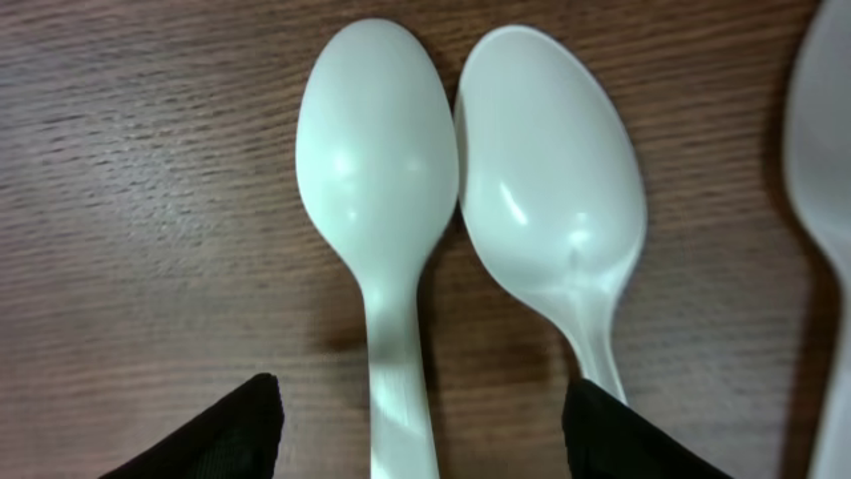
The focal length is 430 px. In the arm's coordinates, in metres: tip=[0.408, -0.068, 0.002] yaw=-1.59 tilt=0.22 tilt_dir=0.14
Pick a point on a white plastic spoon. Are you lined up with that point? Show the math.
White plastic spoon: at (817, 161)
Going straight down, the gripper lands at: (422, 379)
Gap right in the image ≈ 0.084 m
Gap up in the image ≈ 0.051 m
Image right, in the arm's axes = (cos(yaw), sin(yaw)) = (cos(-1.59), sin(-1.59)) = (-0.019, -1.000)
Image up, in the arm's axes = (-sin(yaw), cos(yaw)) = (1.000, -0.019)
Move = gap right × image right + gap up × image up = 0.084 × (-0.019, -1.000) + 0.051 × (1.000, -0.019) = (0.049, -0.085) m
Target = tip + move = (0.408, -0.068) + (0.049, -0.085) = (0.457, -0.153) m
Distance to move = √(0.049² + (-0.085)²) = 0.098 m
Lined up (within 0.02 m)? 0.098 ≥ 0.02, so no
